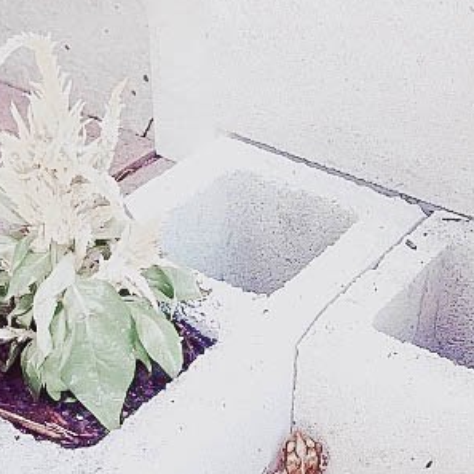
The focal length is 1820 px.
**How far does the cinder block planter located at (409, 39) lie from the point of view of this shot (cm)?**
114.3

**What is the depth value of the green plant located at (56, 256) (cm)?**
95.6

